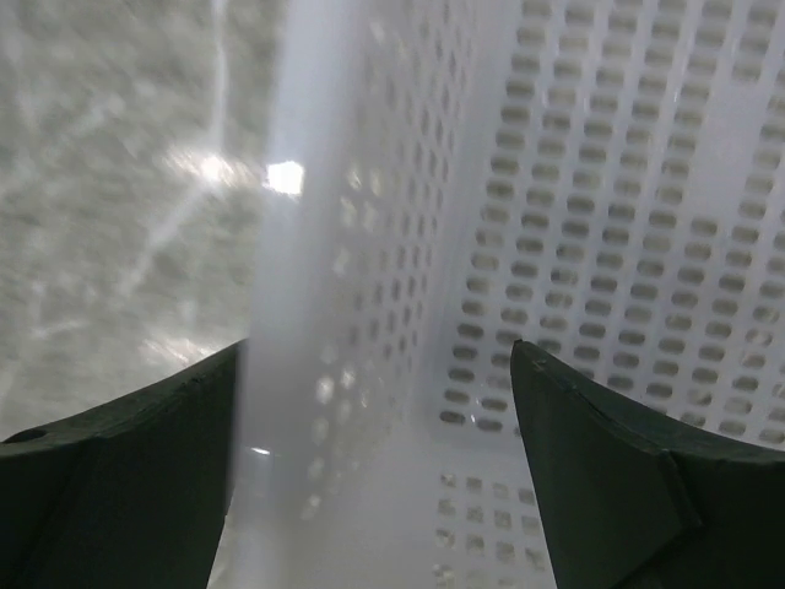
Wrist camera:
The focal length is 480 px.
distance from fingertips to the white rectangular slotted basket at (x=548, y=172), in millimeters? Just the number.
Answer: 98
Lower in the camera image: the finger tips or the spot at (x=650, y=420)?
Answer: the spot at (x=650, y=420)
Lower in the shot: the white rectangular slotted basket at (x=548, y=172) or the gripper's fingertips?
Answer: the gripper's fingertips
